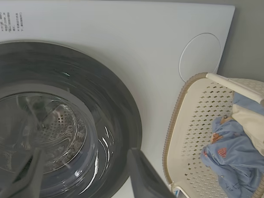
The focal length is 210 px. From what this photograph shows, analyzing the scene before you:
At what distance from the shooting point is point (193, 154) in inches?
23.26

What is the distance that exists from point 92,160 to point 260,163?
353mm

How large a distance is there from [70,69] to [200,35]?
29.7cm

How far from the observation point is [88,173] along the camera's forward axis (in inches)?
20.62

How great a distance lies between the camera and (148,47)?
47.6 cm

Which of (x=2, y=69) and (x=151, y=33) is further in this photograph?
(x=151, y=33)

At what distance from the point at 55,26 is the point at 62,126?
22.5 cm

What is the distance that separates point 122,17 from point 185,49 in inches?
6.37

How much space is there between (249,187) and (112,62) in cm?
38.8

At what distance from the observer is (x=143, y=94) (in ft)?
1.677

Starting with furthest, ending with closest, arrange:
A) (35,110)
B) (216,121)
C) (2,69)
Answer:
(216,121) → (35,110) → (2,69)

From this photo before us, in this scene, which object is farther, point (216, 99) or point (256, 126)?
point (216, 99)

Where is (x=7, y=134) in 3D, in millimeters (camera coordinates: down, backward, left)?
(76, -429, 279)

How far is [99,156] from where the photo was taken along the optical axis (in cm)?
50.6

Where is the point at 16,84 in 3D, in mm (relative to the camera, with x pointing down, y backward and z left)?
(-31, -357, 206)

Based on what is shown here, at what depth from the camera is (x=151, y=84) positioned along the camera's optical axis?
1.680ft

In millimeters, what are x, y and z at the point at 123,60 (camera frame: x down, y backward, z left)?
(-78, -462, 20)

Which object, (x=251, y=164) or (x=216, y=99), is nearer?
(x=251, y=164)

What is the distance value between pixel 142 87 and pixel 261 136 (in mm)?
235

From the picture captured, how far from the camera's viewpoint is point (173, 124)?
543 millimetres

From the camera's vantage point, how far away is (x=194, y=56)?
20.94 inches

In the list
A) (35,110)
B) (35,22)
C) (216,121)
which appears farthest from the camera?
(216,121)

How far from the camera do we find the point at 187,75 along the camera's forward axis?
543mm
